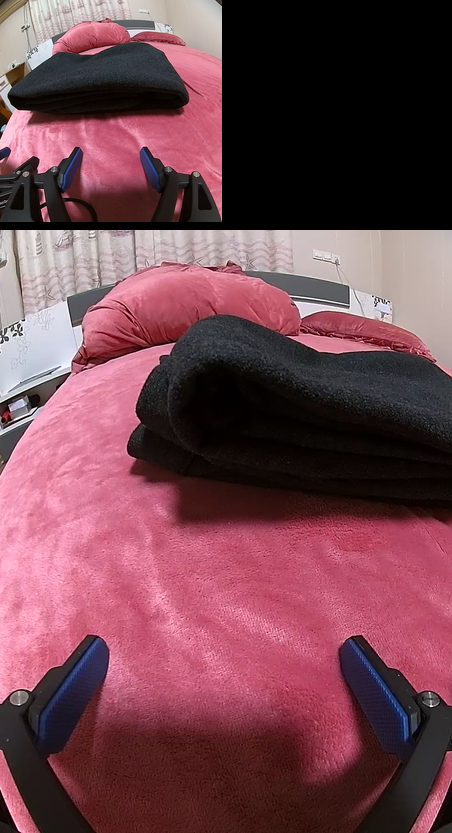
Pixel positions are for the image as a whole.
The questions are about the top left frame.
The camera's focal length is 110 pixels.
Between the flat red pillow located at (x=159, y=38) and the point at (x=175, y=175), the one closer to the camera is the point at (x=175, y=175).
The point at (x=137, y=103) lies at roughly 6.1 inches from the camera.
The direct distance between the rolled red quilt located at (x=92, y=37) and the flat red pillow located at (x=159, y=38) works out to 31.9 inches.
